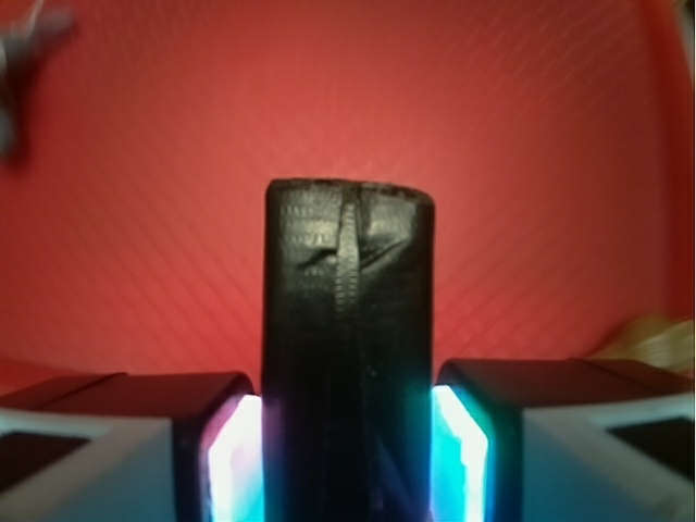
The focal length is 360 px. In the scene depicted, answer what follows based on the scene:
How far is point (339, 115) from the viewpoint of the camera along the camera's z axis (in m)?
0.18

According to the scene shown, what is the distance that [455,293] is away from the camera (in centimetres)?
16.7

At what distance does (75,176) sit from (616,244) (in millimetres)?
274

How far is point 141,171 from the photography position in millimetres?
172

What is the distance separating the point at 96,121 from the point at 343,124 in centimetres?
12.6

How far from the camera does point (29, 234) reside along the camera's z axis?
0.550ft

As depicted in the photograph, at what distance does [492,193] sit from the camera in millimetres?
174

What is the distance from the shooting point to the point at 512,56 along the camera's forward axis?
185 mm

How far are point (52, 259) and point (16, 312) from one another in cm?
3.2

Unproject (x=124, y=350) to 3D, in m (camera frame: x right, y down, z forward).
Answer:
(-0.096, 0.039, 0.162)

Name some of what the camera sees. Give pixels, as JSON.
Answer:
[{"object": "black box", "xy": [349, 349]}]

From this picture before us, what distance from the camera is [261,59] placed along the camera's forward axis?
0.594ft

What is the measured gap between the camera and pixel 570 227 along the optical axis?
17.3cm

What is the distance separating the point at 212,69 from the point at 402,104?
99 mm

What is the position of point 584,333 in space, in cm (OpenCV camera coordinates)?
(12.3, 3.2, 16.7)
